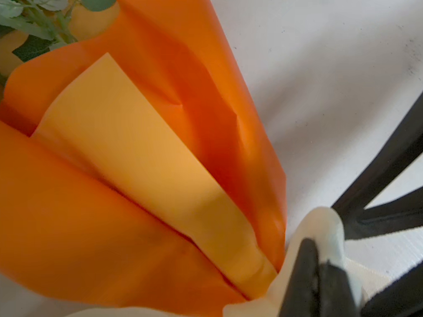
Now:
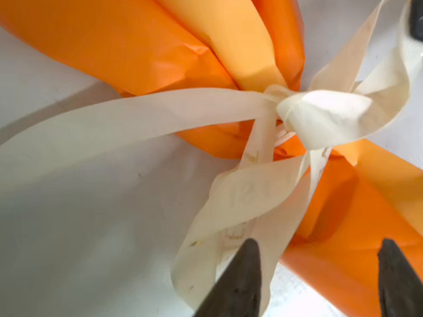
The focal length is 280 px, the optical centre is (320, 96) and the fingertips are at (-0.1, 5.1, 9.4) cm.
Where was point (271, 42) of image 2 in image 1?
[252, 229]
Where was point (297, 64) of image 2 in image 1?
[280, 238]
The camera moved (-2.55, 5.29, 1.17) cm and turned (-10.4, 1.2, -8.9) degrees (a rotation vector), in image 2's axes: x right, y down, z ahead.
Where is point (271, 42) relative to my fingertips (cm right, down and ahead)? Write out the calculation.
Match in image 1: (252, 229)
Lens distortion: small, but non-square pixels can throw off triangulation
Estimated depth: about 15.3 cm
Right of the camera: about -2.7 cm
Down from the camera: about -2.8 cm
Offset = (right, down, depth) - fingertips = (-2.7, -2.8, 15.3) - (-0.1, 5.1, 9.4) = (-2.6, -7.9, 5.9) cm
Between the fingers? no
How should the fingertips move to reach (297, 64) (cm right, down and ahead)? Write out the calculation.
Match in image 1: (280, 238)
Lens distortion: small, but non-square pixels can throw off triangulation
Estimated depth: about 17.3 cm
Right of the camera = (x - centre x) * depth / focal length = (297 - 320) * 17.3 / 280 = -1.4 cm
Down from the camera = (y - centre y) * depth / focal length = (64 - 96) * 17.3 / 280 = -2.0 cm
Offset = (right, down, depth) - fingertips = (-1.4, -2.0, 17.3) - (-0.1, 5.1, 9.4) = (-1.3, -7.1, 7.9) cm
Between the fingers? no
